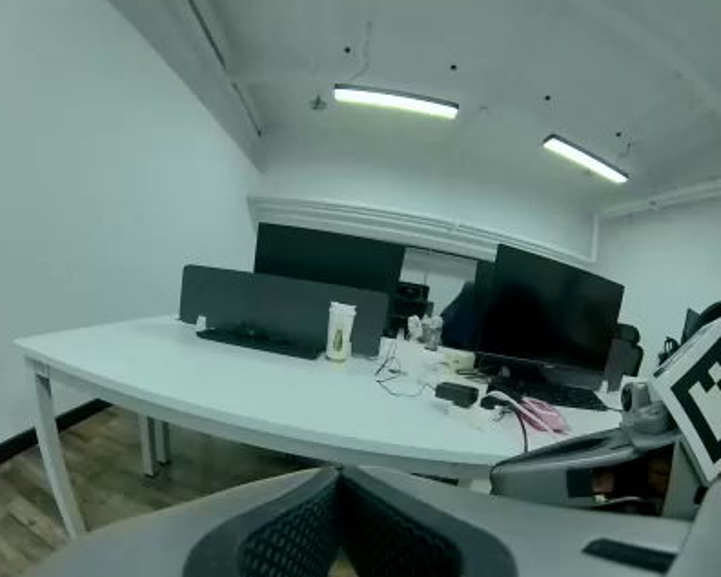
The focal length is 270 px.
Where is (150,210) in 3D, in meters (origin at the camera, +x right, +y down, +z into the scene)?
(-1.473, -0.620, 1.668)

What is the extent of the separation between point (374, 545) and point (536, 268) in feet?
3.25

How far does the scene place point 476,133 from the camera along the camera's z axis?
339.7 centimetres

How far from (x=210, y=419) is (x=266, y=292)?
1.998ft

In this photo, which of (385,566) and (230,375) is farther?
(230,375)

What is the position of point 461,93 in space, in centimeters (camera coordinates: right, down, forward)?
(111.8, -215.6, 276.2)

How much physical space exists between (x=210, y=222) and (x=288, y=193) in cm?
134.5

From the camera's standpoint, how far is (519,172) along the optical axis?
11.925ft

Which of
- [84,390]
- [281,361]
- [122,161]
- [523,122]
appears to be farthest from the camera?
[523,122]

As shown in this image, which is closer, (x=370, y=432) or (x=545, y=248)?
(x=370, y=432)

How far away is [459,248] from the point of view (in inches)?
147.15

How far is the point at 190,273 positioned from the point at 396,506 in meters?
1.14

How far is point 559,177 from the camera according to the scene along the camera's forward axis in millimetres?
3617

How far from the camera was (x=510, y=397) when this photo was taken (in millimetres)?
631

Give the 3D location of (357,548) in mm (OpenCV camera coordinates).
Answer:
(1, 101, 79)

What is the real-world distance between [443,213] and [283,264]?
10.056 feet

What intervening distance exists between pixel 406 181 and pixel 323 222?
4.040ft

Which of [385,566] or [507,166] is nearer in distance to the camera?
[385,566]

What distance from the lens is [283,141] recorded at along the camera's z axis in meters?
3.58

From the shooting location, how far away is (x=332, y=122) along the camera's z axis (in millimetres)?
3549

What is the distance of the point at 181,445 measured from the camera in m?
1.17

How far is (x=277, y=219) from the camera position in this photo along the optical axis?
11.745 feet

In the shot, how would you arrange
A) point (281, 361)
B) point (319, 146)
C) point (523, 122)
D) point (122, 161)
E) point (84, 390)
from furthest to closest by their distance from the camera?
point (319, 146) > point (523, 122) > point (122, 161) > point (281, 361) > point (84, 390)
